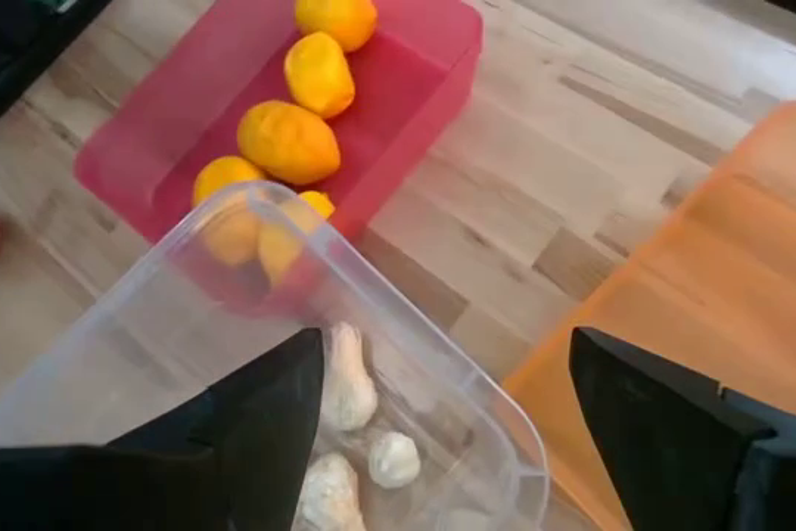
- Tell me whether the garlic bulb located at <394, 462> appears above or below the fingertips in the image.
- below
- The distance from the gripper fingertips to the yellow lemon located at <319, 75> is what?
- 11.6 inches
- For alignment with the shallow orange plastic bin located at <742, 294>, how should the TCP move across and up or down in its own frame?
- right: 8.1 inches and down: 2.7 inches
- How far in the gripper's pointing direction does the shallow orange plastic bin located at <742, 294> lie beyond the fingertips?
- 7.5 inches
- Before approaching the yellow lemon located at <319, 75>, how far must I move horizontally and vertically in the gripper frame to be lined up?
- left: 3.1 inches and up: 2.5 inches
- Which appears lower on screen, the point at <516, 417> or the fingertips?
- the point at <516, 417>
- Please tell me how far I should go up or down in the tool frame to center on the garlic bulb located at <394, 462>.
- down: 6.3 inches
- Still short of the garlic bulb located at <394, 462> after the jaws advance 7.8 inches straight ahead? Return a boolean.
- false
